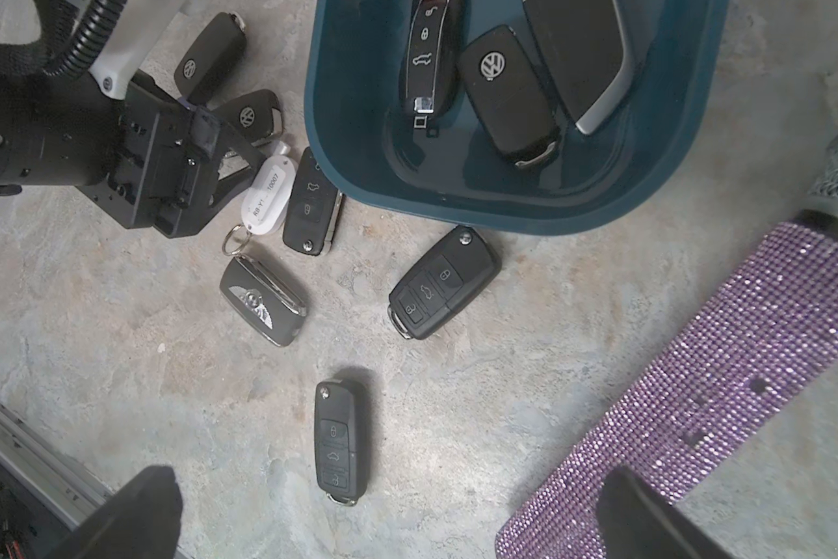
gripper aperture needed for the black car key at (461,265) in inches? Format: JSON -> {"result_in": 1.3}
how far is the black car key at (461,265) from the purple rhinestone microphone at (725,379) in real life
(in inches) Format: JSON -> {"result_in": 4.6}
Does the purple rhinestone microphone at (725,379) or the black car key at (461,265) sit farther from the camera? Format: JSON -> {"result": "black car key"}
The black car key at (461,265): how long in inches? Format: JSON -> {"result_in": 2.8}
